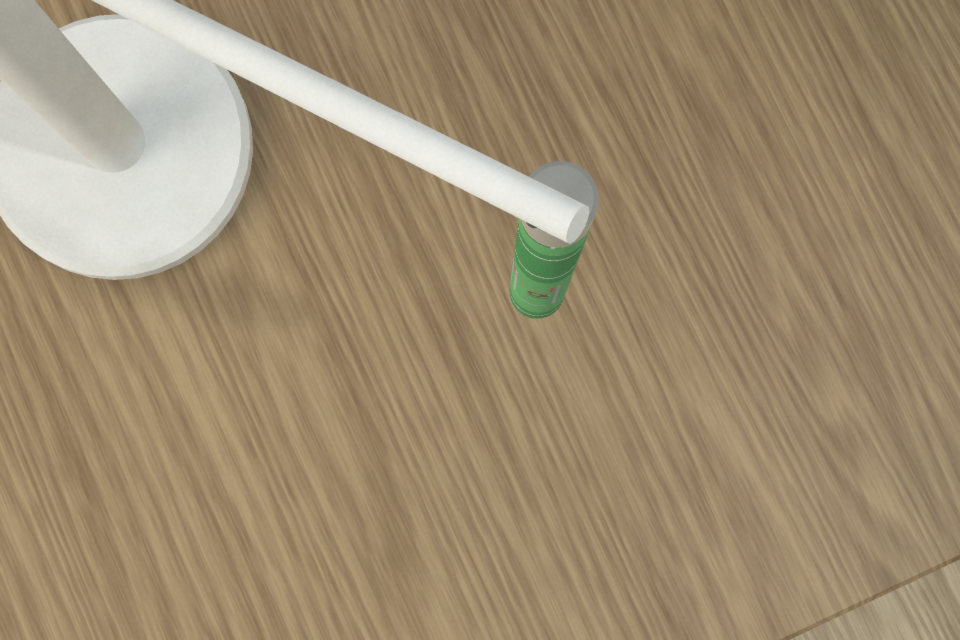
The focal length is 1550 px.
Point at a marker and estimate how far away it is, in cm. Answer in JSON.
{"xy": [547, 253], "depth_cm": 30.2}
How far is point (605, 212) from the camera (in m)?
0.611
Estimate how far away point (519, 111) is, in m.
0.616
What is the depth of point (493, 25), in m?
0.621
